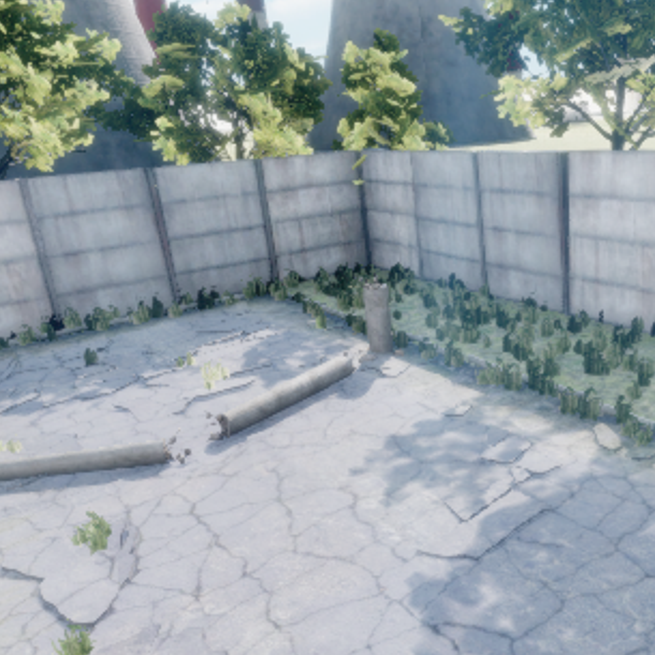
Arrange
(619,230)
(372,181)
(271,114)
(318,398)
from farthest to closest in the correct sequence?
(271,114) → (372,181) → (619,230) → (318,398)

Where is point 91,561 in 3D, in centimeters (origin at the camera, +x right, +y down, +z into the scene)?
(-262, 273, 858)

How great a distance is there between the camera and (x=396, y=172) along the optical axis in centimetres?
2052

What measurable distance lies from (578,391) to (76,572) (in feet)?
24.8

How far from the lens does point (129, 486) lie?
10282mm

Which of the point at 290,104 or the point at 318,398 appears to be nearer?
the point at 318,398

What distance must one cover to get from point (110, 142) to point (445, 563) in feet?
253

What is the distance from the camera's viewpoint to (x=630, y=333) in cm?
1314

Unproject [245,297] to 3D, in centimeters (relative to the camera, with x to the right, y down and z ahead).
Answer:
(-211, -83, 2059)

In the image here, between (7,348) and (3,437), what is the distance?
19.4 ft

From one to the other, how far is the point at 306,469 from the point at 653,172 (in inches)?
346

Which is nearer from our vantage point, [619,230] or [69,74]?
[619,230]

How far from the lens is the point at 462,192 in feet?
58.5

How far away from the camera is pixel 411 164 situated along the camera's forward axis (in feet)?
64.0

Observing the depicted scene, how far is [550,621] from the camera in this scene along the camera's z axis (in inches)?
244

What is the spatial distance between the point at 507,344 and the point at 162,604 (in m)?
8.39

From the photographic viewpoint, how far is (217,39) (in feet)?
77.6

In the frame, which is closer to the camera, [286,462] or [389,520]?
[389,520]

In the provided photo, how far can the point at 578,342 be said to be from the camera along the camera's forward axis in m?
12.8

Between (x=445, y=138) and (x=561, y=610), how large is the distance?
18.7 meters

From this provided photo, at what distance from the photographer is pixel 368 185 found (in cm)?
2204

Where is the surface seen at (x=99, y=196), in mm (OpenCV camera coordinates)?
(-5481, -3276, 19122)

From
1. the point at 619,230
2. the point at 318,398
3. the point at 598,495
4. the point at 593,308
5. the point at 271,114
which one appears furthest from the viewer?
the point at 271,114
